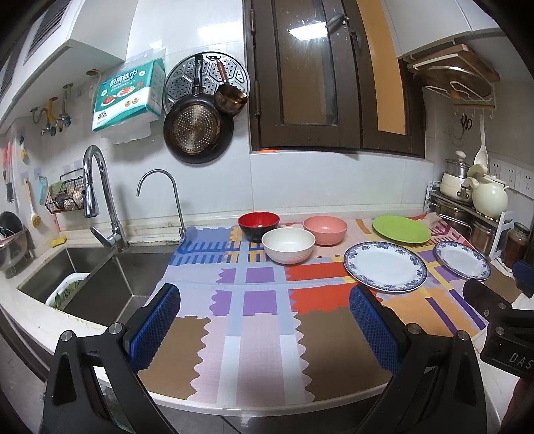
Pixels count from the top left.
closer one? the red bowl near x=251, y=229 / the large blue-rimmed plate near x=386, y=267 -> Should be the large blue-rimmed plate.
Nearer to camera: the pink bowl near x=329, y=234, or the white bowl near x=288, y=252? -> Going with the white bowl.
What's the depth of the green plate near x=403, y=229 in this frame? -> About 59.0 centimeters from the camera.
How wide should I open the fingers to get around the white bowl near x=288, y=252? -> Best guess: 12.1 centimeters.
